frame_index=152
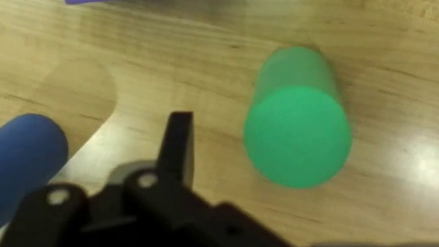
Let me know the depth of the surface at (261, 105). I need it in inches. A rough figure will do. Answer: 7 inches
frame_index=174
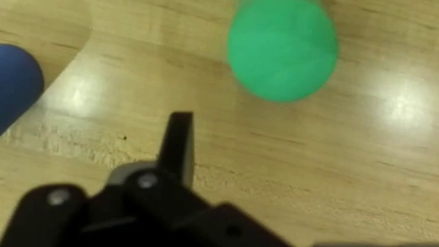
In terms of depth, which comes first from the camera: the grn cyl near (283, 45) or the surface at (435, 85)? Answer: the grn cyl near (283, 45)
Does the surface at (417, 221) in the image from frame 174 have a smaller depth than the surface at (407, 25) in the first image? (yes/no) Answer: no
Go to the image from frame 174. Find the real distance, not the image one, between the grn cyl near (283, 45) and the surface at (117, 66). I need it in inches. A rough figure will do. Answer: 5 inches
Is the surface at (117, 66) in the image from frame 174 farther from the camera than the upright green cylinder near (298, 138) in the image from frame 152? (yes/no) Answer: yes
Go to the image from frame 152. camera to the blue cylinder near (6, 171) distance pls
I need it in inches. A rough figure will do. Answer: 9 inches
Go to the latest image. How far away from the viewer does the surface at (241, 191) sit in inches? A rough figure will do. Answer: 11 inches
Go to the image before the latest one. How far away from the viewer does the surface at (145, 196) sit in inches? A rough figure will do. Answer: 4 inches
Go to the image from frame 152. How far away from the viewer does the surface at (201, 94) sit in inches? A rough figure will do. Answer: 10 inches
